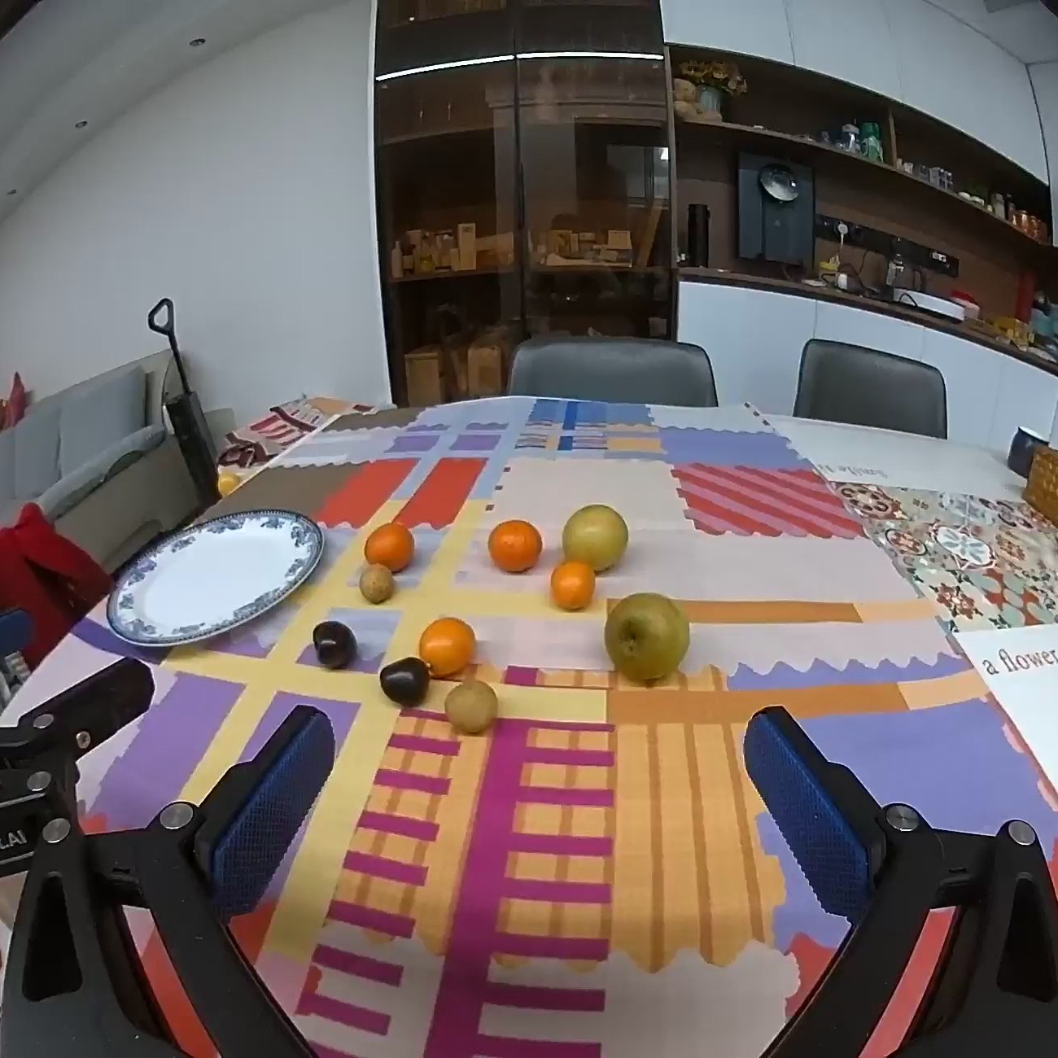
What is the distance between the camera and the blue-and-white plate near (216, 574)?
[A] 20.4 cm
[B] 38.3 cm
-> B
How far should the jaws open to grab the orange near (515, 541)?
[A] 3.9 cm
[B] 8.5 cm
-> A
